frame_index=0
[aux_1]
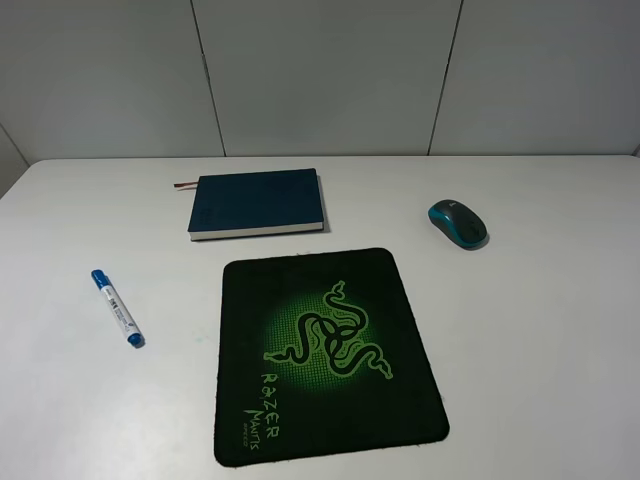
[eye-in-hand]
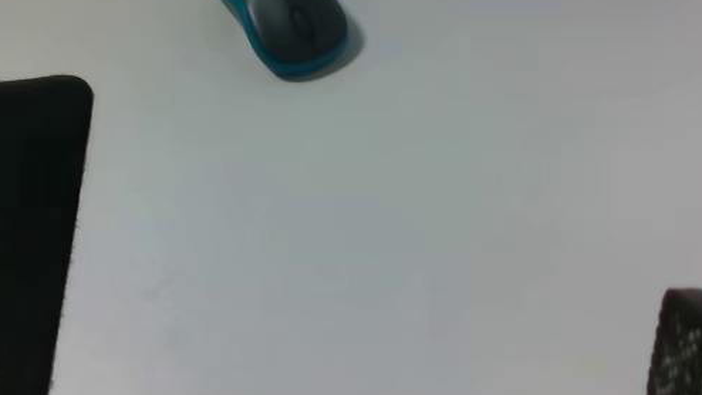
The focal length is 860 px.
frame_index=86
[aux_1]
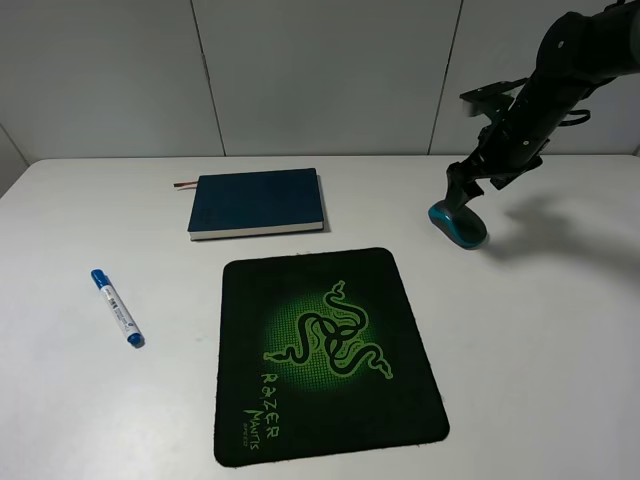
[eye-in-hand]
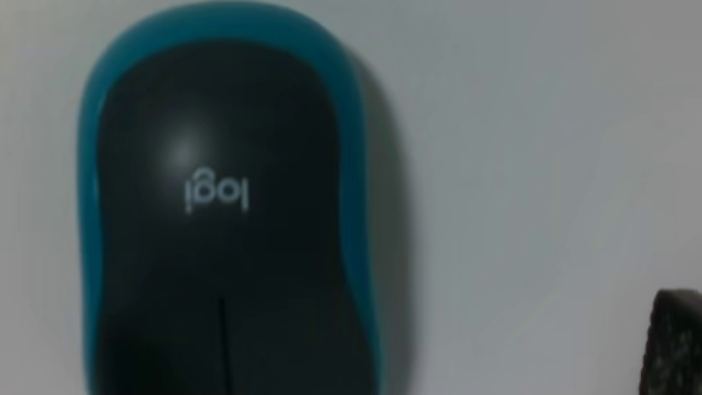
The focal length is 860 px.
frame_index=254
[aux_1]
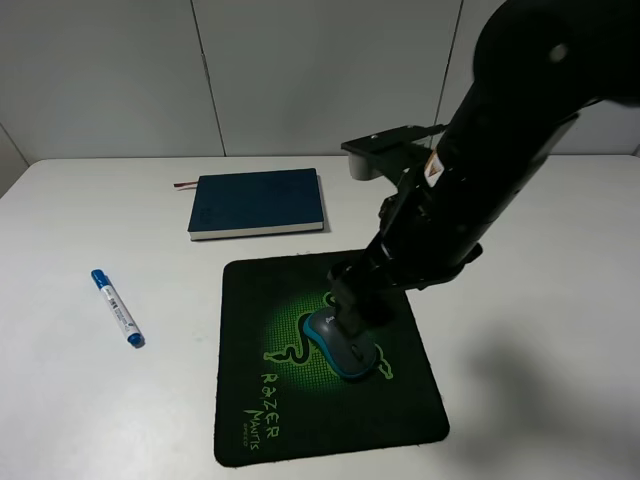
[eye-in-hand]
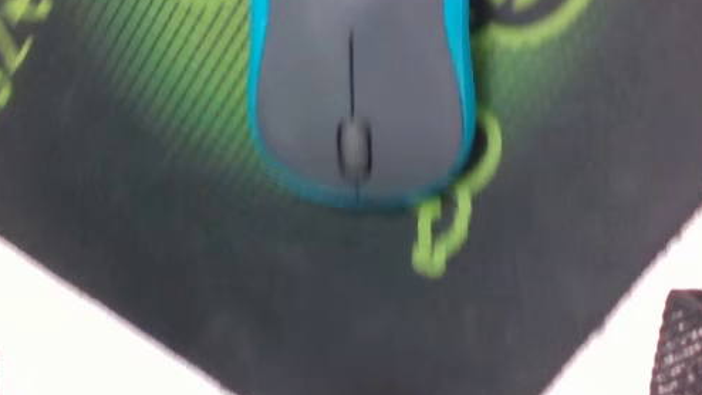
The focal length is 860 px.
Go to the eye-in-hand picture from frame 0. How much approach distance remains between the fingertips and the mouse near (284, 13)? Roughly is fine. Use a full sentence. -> Projected onto the approach axis, the distance from the fingertips to the mouse near (284, 13) comes to 15 in.
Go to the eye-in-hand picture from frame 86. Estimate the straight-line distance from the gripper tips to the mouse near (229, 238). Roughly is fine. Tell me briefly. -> Distance from the fingertips to the mouse near (229, 238): 1 in.
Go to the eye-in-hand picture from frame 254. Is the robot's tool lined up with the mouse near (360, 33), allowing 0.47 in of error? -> no
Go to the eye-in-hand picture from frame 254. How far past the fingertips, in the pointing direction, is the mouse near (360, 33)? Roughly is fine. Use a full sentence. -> Moving straight along its axis, the tool tip reaches the level of the mouse near (360, 33) after 4 in.
